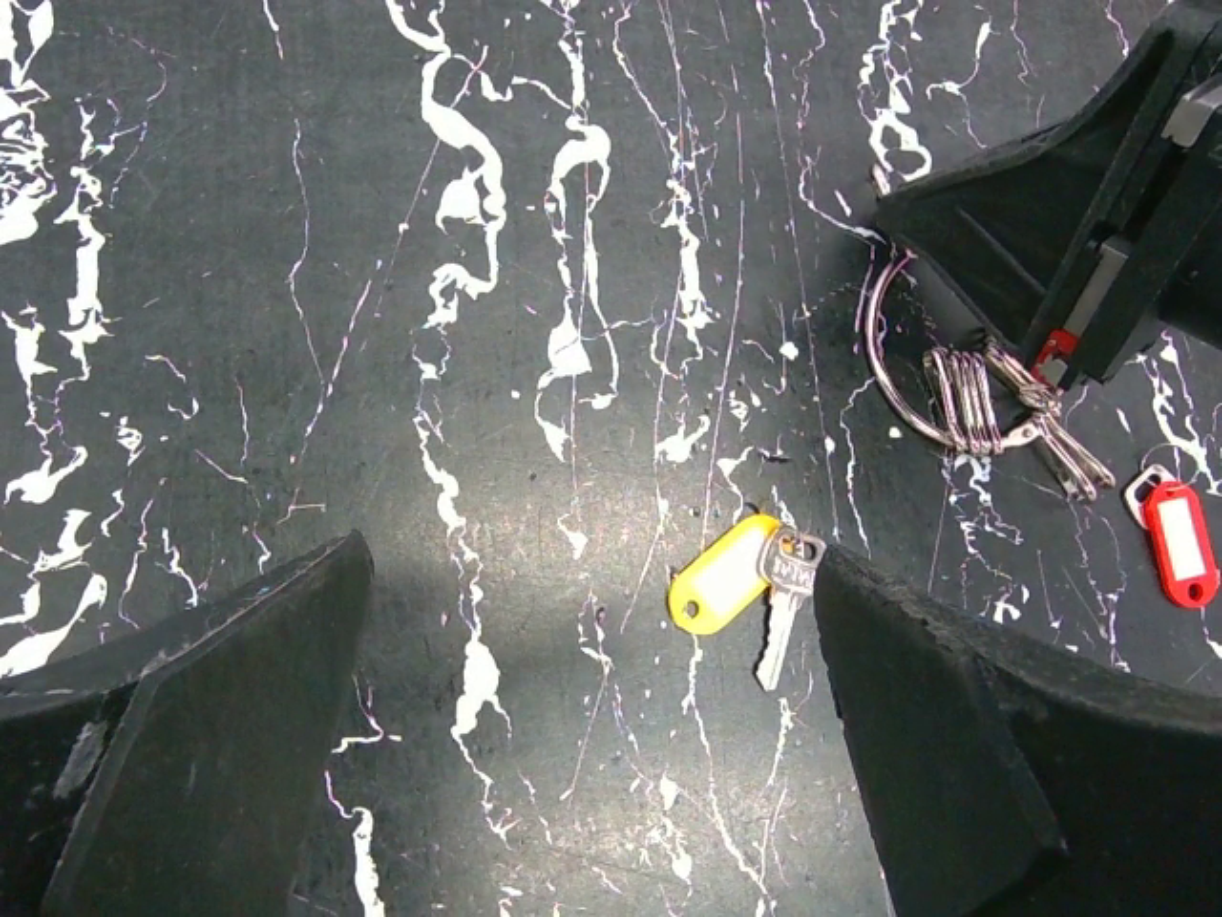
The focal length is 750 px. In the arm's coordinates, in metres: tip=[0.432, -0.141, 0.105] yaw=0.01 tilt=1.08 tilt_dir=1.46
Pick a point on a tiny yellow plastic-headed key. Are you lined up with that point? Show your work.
Tiny yellow plastic-headed key: pixel (718, 583)
Where the gripper would land, going straight down: (528, 578)
Error right in the picture ≈ 0.061 m
Error up in the picture ≈ -0.001 m
Picture right, in the arm's axes = (cos(yaw), sin(yaw)) = (cos(0.01), sin(0.01)) = (1.000, 0.010)
Picture up, in the arm's axes = (-sin(yaw), cos(yaw)) = (-0.010, 1.000)
Move = error right · picture right + error up · picture up = 0.061 · (1.000, 0.010) + (-0.001) · (-0.010, 1.000) = (0.061, 0.000) m
Target = tip + move = (0.432, -0.141) + (0.061, 0.000) = (0.493, -0.141) m
Length of the move = √(0.061² + 0.000²) = 0.061 m
Lined up (within 0.02 m)? 0.061 ≥ 0.02, so no
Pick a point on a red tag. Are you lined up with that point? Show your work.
Red tag: pixel (1173, 514)
Where the gripper would land, going straight down: (528, 578)
Error right in the picture ≈ 0.245 m
Error up in the picture ≈ 0.028 m
Picture right, in the arm's axes = (cos(yaw), sin(yaw)) = (cos(0.01), sin(0.01)) = (1.000, 0.010)
Picture up, in the arm's axes = (-sin(yaw), cos(yaw)) = (-0.010, 1.000)
Move = error right · picture right + error up · picture up = 0.245 · (1.000, 0.010) + 0.028 · (-0.010, 1.000) = (0.245, 0.030) m
Target = tip + move = (0.432, -0.141) + (0.245, 0.030) = (0.677, -0.111) m
Length of the move = √(0.245² + 0.030²) = 0.247 m
Lined up (within 0.02 m)? 0.247 ≥ 0.02, so no
